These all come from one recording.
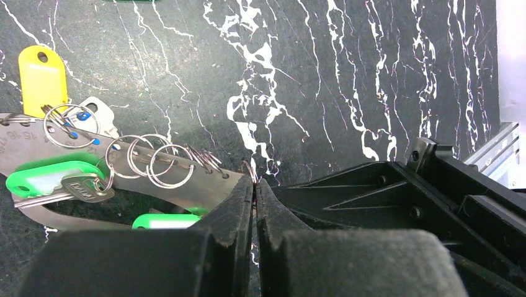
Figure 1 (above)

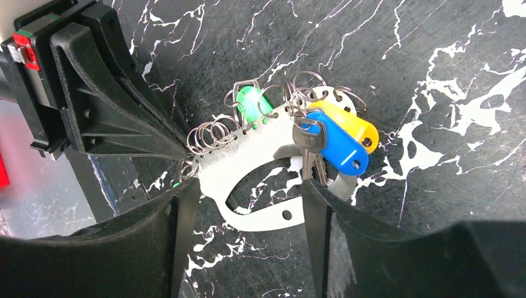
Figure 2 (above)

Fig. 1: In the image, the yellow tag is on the left.
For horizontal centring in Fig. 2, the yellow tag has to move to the left.
